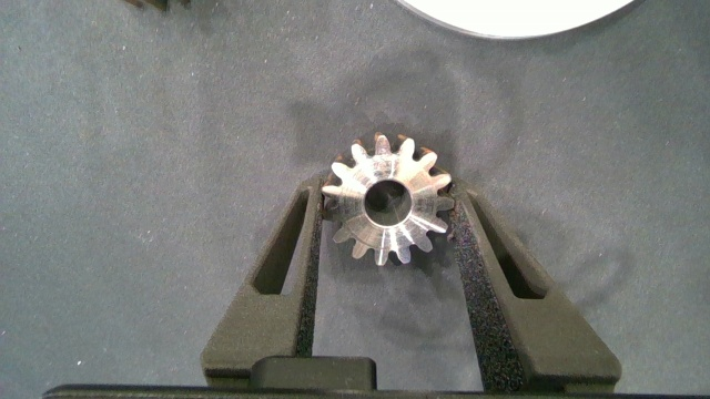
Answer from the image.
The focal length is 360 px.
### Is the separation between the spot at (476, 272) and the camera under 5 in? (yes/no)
Yes.

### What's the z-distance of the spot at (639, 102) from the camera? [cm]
Around 13.1 cm.

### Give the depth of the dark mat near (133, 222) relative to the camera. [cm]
Around 14.1 cm.

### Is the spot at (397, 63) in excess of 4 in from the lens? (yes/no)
Yes.

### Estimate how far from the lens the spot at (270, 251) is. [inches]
Around 3.5 in.

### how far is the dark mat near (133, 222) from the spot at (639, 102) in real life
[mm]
Around 197 mm.

